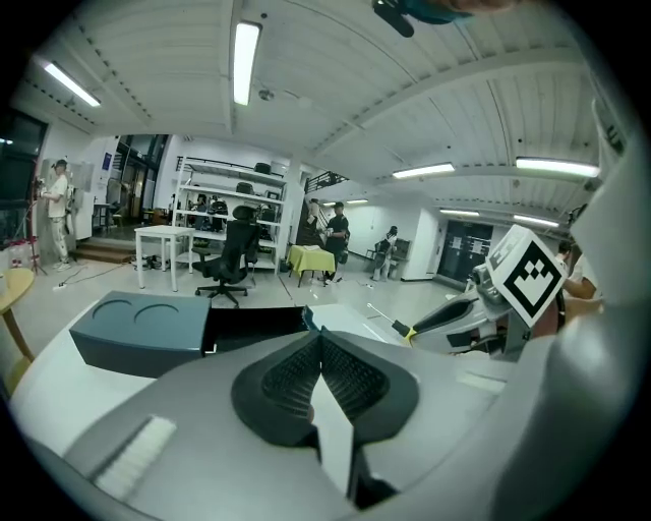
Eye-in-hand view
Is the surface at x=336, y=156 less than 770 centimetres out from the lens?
yes

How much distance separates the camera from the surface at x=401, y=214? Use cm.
Its depth is about 477.7 centimetres.

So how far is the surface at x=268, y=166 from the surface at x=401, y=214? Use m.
4.334 metres

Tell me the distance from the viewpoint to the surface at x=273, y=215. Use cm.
It's 291.6 centimetres away.

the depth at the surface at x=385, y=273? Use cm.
423.4 centimetres from the camera.

